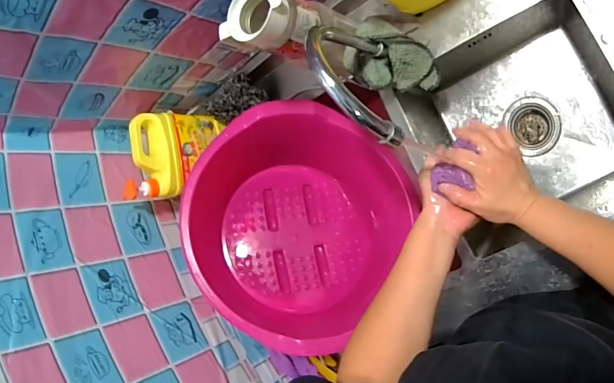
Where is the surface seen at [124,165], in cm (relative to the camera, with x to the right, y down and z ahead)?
(-37.3, -3.5, 76.0)

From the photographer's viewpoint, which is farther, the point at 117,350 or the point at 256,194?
the point at 256,194

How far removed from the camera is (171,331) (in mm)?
674

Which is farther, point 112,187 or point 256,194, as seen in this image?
point 256,194

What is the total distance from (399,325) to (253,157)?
46.8 cm

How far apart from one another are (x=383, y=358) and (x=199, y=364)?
418 millimetres

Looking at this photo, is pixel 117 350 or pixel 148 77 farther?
pixel 148 77

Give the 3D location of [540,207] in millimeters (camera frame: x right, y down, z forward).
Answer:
(276, 27, 431)

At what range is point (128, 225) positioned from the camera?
70.7 centimetres

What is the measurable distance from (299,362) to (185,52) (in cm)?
61.5

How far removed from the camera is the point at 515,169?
0.449 meters

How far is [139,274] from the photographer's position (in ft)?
2.228

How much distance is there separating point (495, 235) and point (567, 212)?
0.275 meters

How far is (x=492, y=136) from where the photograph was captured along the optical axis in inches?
18.78

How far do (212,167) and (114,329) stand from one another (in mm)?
329

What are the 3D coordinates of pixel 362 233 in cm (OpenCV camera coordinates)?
(11.2, 8.6, 82.8)

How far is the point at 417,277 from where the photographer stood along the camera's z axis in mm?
458

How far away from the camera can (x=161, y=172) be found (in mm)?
700

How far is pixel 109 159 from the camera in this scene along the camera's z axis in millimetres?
732

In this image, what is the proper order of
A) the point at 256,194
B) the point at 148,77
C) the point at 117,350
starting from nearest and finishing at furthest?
the point at 117,350 → the point at 148,77 → the point at 256,194

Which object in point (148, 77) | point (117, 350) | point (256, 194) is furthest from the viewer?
point (256, 194)

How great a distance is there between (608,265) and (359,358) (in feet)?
0.923

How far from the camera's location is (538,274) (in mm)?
536
